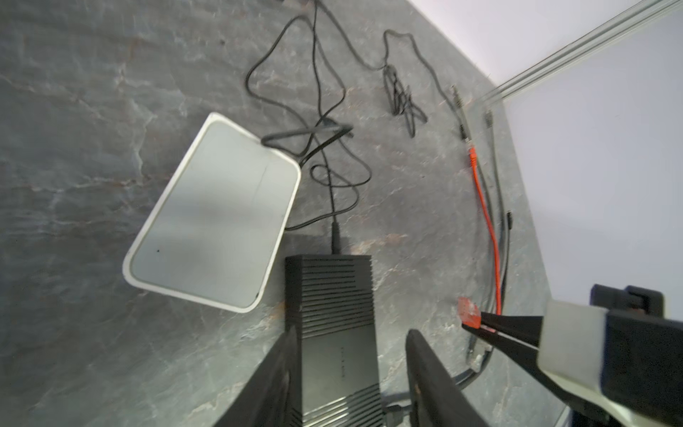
In terms of the image's left and right, which way does the orange plug go to reach the white box at 218,214? left
Tell me whether the orange plug is left or right of the switch in the image. right
The switch doesn't move. Which direction in the frame, up or down, does the white box at 218,214 have to travel to reach it? down
Looking at the frame, which way is the white box at 218,214 from the orange plug, up or down? up
